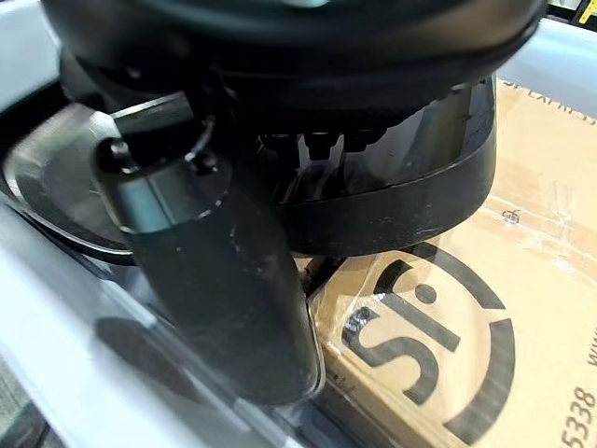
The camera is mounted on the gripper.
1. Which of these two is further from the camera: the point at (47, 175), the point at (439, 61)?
the point at (47, 175)
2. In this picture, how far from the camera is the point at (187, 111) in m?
0.052 m
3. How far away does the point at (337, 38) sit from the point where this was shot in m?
0.042 m
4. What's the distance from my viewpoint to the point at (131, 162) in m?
0.052 m
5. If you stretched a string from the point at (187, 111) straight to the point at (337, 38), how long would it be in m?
0.028 m
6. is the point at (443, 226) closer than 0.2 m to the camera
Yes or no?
yes
